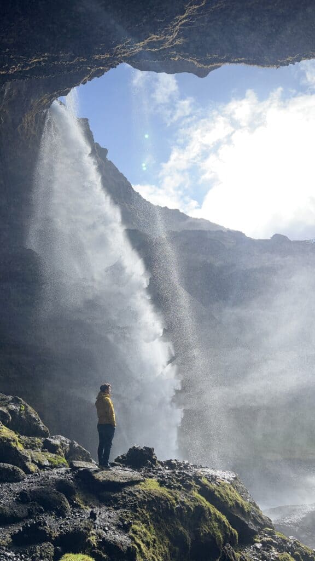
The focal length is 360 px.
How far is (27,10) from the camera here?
14.9 metres

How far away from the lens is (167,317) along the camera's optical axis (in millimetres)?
60844

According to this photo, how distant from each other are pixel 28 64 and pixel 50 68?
139 cm

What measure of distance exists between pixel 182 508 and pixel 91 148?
60033mm

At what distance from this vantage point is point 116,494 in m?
9.48

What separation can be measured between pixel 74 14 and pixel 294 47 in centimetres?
1267

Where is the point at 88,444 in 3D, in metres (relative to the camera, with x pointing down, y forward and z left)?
(14.94, 32.91, 6.33)

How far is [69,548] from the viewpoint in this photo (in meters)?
7.31

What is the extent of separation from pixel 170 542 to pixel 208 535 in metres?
1.43

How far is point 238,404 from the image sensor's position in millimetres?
59000

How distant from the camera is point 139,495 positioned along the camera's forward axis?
960 centimetres

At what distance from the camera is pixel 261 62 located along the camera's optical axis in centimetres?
2189

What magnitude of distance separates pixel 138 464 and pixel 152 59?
2160 centimetres

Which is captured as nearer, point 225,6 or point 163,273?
point 225,6

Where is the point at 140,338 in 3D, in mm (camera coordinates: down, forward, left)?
(8696, 53688, 2490)

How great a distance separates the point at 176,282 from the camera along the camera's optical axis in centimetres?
6575

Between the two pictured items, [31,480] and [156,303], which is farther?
[156,303]

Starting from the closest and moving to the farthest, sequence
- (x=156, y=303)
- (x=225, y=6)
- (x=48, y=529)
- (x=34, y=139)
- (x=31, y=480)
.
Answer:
(x=48, y=529) → (x=31, y=480) → (x=225, y=6) → (x=34, y=139) → (x=156, y=303)

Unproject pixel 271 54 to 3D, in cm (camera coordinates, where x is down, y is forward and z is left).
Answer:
(-1347, 2147, -681)

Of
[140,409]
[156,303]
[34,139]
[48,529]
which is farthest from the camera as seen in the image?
[156,303]

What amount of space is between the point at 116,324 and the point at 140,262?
1526 cm

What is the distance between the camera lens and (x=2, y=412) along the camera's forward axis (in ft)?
48.8

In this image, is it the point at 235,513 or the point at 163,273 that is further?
the point at 163,273
